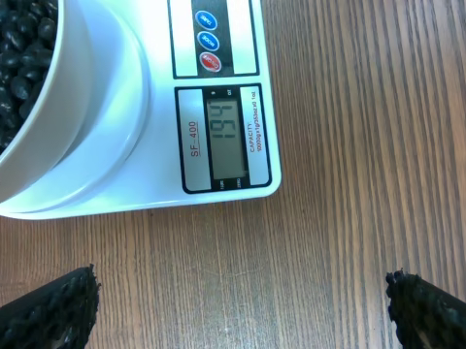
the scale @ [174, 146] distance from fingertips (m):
0.12
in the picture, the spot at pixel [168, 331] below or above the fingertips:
below
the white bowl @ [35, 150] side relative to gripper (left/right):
left
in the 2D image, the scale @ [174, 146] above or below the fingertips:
above
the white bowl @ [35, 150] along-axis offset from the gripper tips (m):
0.05
